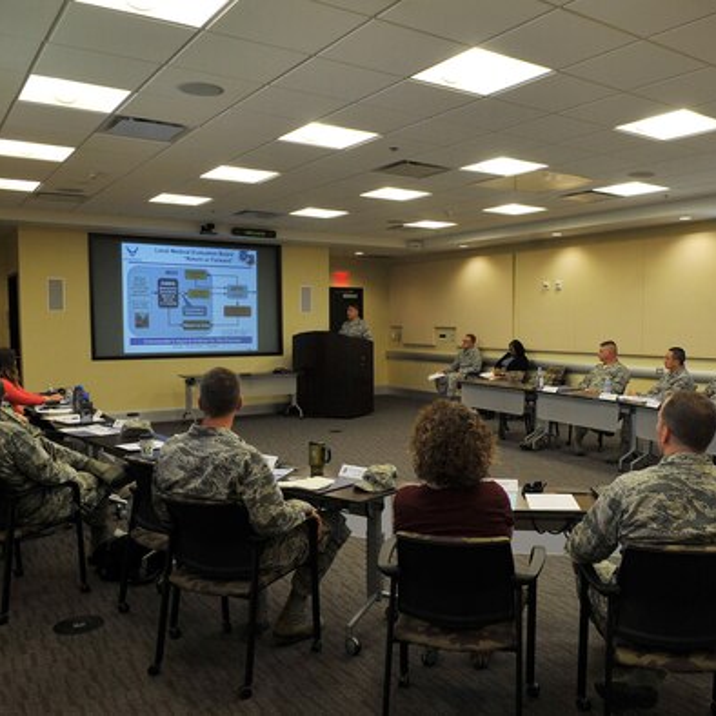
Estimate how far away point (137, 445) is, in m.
4.139
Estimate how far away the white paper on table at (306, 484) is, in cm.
327.4
